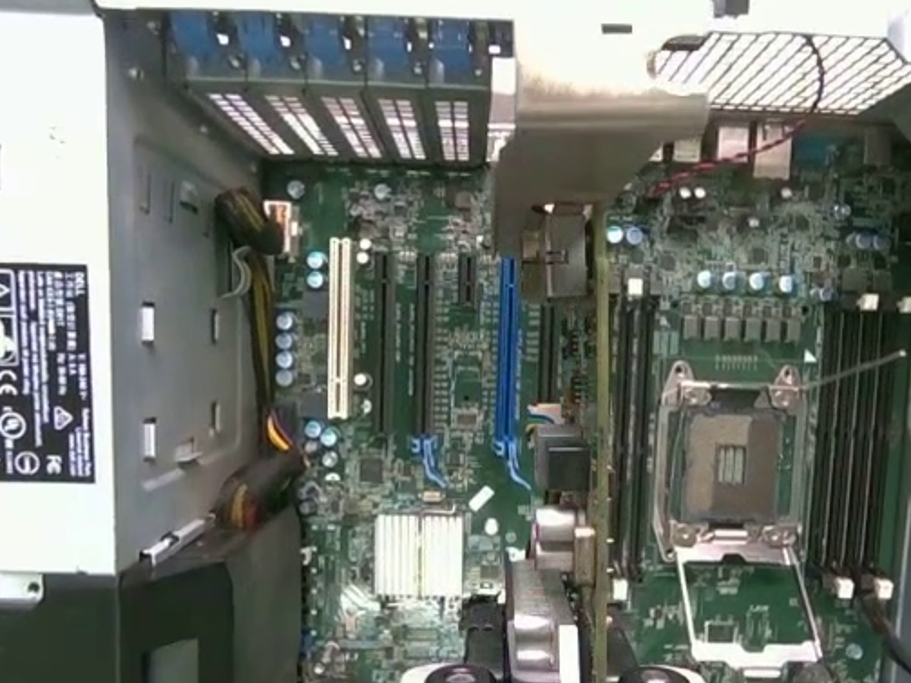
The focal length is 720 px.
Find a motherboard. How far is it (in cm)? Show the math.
Pixel: (757, 287)
Edge pixels: (287, 405), (901, 419)
Size in pixels = sqrt((901 - 287)^2 + (419 - 405)^2) = 614 px
Actual size ≈ 31.0 cm
Distance from the camera = focal length * actual size / size in pixels = 720 * 31.0 / 614 = 36.4 cm
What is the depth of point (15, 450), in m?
0.21
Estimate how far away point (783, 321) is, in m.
0.35
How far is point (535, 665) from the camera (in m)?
0.12
